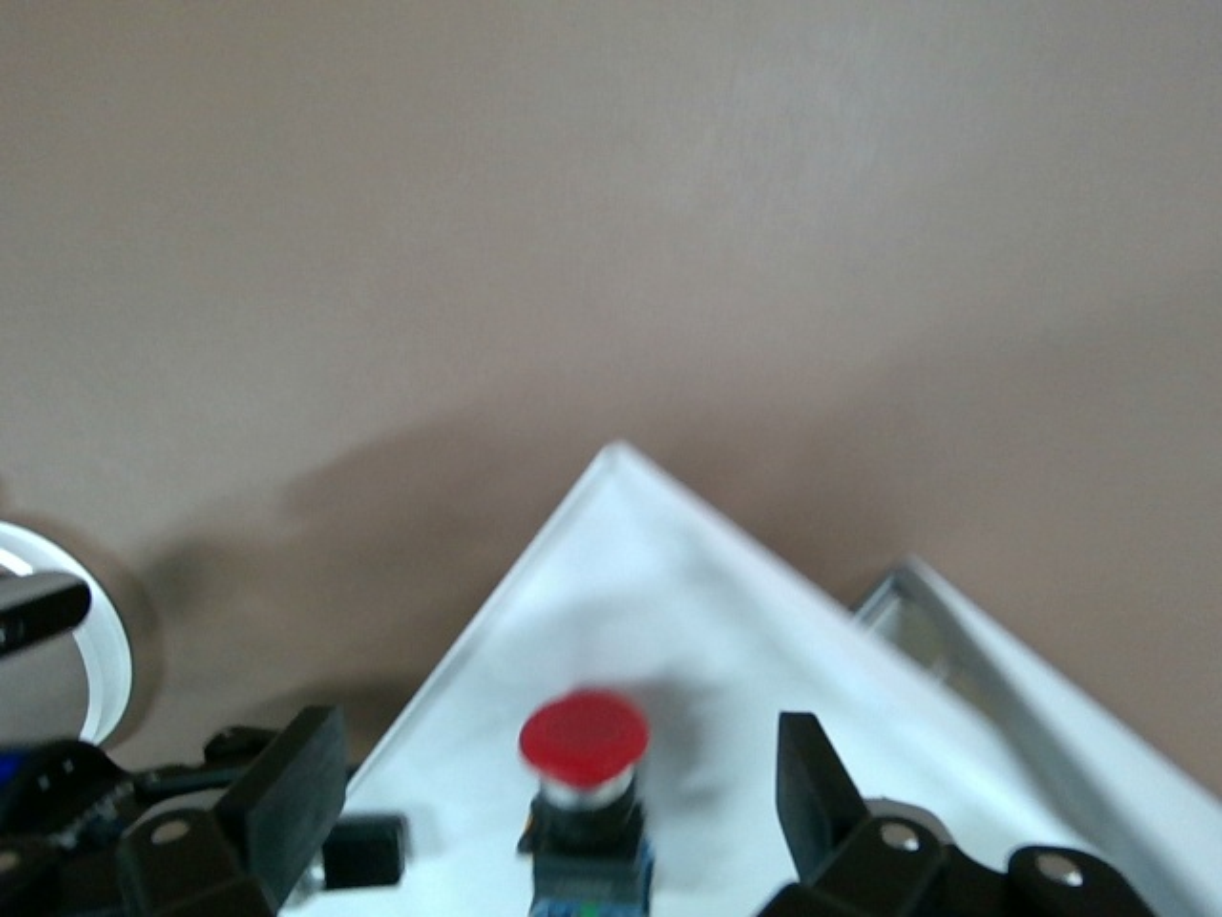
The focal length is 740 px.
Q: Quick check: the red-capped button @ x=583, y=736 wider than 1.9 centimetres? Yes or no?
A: yes
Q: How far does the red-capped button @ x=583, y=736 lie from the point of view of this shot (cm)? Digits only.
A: 21.7
